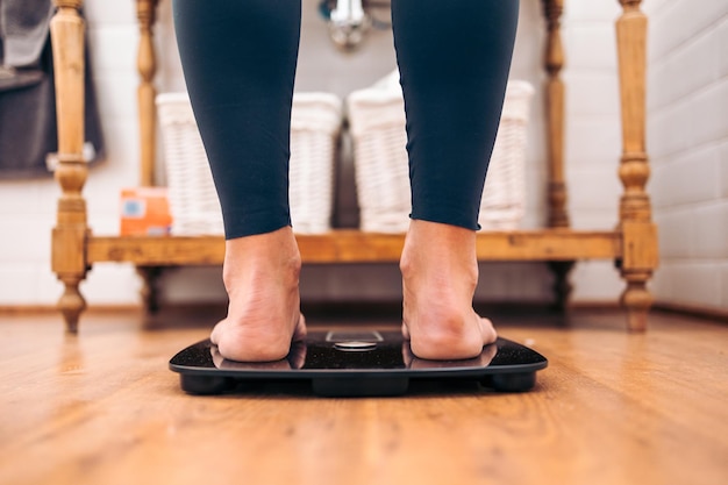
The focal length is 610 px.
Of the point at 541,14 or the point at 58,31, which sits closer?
the point at 58,31

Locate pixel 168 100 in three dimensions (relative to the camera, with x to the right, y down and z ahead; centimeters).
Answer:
(-40, -29, 124)

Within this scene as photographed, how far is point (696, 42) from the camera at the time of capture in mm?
1385

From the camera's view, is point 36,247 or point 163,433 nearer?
point 163,433

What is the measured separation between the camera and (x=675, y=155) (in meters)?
1.49

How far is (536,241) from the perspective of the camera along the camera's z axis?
1.15 metres

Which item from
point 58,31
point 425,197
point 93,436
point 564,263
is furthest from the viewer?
point 564,263

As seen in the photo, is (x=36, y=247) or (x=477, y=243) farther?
(x=36, y=247)

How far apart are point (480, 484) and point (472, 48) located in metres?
0.39

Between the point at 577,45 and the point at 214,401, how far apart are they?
1.41m

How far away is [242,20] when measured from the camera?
576 mm

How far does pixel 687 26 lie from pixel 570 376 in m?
1.09

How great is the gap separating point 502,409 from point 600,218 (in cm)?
120

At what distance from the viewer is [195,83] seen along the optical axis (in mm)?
594

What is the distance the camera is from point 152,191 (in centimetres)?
135

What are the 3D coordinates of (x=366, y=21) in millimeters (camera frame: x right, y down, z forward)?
(7, -566, 1567)

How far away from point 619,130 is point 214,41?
52.5 inches

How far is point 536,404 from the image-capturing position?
57 cm

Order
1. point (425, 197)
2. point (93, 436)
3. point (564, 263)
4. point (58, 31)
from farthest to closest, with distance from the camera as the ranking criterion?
point (564, 263)
point (58, 31)
point (425, 197)
point (93, 436)

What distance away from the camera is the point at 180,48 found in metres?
0.61

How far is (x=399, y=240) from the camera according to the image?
1146 mm

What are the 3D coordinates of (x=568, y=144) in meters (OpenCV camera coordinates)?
(0.54, -0.26, 1.62)

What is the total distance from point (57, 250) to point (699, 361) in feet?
3.56
